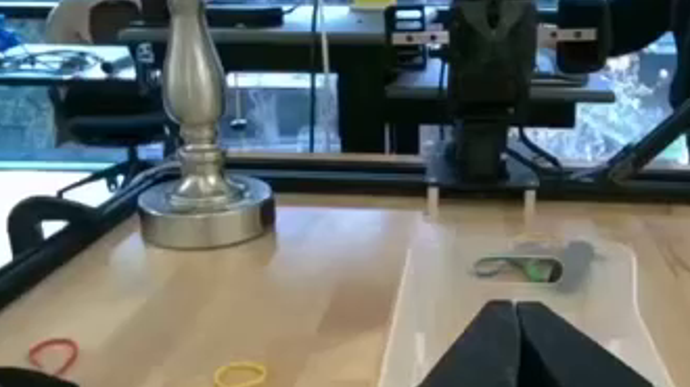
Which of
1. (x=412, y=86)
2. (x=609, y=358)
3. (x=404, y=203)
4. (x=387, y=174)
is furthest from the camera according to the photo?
(x=412, y=86)

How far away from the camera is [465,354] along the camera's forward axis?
0.270ft

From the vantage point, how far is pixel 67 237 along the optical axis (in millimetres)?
650

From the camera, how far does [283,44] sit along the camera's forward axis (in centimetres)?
118.6

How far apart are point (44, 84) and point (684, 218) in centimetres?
197.7

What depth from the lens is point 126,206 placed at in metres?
0.725

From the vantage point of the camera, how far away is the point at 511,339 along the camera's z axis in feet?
0.283

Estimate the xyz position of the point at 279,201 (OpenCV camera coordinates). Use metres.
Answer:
(-0.069, 0.010, 0.765)

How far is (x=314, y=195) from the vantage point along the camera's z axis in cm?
77.8

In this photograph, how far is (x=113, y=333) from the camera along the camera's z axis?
49.5 centimetres

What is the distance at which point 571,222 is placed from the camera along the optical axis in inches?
26.44

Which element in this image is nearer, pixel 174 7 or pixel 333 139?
pixel 174 7

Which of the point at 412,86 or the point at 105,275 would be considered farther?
the point at 412,86

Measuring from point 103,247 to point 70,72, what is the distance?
1.733 metres

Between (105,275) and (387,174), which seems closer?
(105,275)

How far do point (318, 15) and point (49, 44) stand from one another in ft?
5.516

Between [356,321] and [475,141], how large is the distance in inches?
12.36

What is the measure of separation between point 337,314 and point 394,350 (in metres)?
0.065

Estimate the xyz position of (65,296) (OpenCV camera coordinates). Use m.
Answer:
(-0.214, 0.080, 0.557)

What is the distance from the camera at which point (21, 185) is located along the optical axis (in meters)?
3.812

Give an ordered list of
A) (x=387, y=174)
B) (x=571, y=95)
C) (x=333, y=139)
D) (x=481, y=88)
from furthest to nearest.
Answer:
(x=333, y=139) → (x=571, y=95) → (x=387, y=174) → (x=481, y=88)

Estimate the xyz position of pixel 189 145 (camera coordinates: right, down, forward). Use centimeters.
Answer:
(-14.3, -4.5, 66.5)

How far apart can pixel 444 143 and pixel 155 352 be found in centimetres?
48.8
